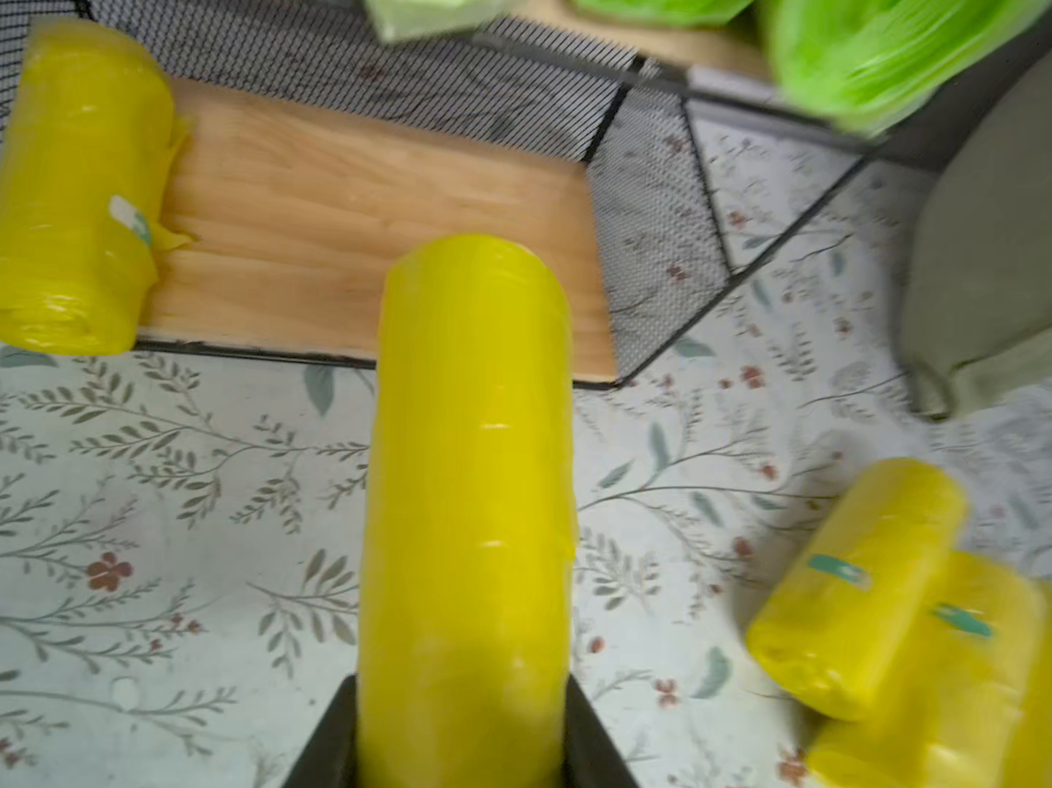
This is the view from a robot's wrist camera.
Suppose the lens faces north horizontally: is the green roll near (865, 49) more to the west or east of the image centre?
east
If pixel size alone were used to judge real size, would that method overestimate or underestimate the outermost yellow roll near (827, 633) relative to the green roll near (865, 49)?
underestimate
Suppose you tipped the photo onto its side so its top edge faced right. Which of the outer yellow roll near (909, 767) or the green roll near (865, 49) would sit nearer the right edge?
the green roll
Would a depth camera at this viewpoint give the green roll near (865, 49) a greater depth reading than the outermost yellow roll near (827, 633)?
no
